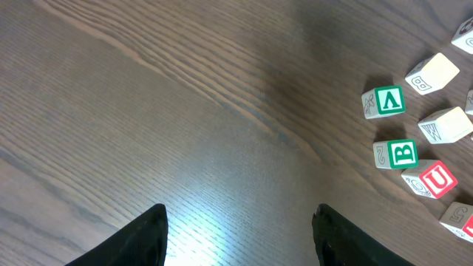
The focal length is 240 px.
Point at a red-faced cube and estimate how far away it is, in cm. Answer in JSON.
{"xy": [431, 180], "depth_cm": 25.0}
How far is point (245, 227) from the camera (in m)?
0.282
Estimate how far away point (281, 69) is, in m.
0.297
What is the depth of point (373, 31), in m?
0.298
